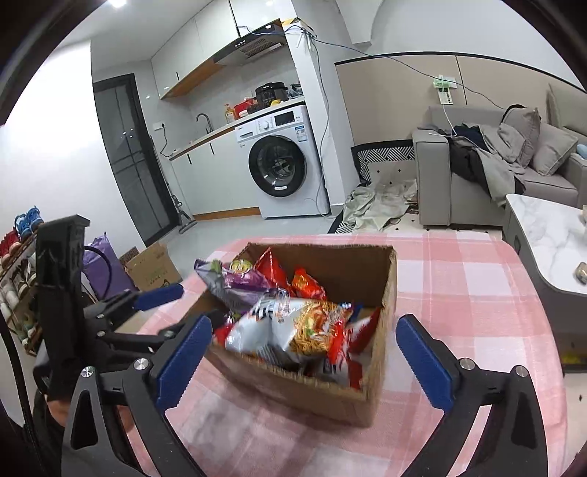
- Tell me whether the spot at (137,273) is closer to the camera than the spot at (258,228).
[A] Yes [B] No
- A
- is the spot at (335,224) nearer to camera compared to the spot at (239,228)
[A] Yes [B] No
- A
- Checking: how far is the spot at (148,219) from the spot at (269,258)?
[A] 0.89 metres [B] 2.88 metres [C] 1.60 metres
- B
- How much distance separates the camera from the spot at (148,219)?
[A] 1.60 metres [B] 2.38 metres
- B
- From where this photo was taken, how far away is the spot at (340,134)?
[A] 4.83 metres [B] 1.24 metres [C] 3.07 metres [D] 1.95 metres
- D
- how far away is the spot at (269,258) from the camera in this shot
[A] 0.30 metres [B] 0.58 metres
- A
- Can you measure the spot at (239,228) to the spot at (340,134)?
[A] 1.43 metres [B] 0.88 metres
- A
